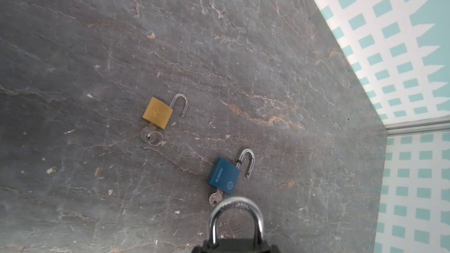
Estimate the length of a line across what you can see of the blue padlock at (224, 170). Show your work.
Physical size ≈ 3.9 cm
Edges: (216, 161), (236, 183)
Size in pixels = √((236 - 216)² + (183 - 161)²) = 30 px
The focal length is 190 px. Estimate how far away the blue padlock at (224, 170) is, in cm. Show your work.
Distance from the camera = focal length · physical size / size in pixels = 190 · 3.9 / 30 = 24.7 cm
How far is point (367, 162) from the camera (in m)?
0.543
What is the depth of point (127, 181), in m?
0.189
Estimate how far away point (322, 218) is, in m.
0.394
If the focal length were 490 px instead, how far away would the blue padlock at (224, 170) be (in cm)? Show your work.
Distance from the camera = focal length · physical size / size in pixels = 490 · 3.9 / 30 = 63.7 cm
